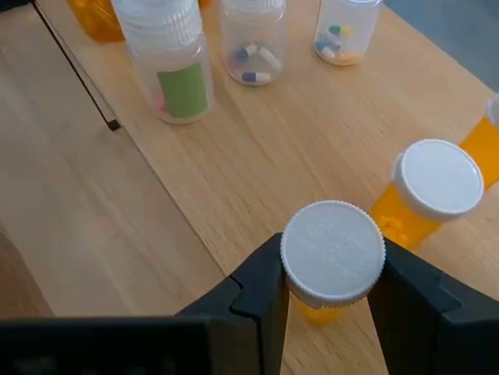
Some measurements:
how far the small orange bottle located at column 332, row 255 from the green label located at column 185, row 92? 4.5 inches.
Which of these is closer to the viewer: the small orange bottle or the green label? The small orange bottle.
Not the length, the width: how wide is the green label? 0.8 inches.
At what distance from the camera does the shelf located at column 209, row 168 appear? 6.4 inches.
